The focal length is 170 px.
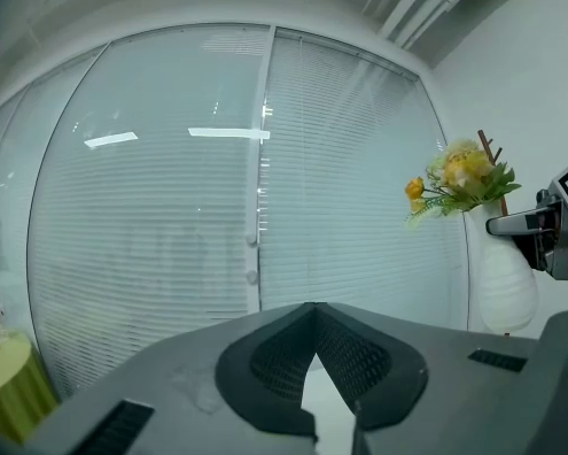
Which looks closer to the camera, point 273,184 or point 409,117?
point 273,184

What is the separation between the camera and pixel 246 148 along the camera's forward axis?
1.611ft

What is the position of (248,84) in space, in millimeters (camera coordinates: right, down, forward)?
(-144, -512, 517)

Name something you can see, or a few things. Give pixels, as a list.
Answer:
- vase (506, 277)

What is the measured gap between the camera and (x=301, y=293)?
0.477 m

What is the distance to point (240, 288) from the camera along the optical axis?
1.469 feet

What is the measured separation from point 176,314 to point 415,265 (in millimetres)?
808

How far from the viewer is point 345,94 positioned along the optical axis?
593 millimetres

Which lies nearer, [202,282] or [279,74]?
[202,282]

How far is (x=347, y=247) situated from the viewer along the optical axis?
0.514 metres

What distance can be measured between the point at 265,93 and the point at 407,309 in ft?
3.160

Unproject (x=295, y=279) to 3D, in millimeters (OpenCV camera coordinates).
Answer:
(30, 148, 479)

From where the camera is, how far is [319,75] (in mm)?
587

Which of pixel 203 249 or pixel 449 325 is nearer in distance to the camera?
pixel 203 249

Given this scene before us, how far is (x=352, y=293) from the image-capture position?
49.9cm

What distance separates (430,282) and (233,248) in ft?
2.495

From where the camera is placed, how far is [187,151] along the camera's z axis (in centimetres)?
45.6

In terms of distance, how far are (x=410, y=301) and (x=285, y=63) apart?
1.098m
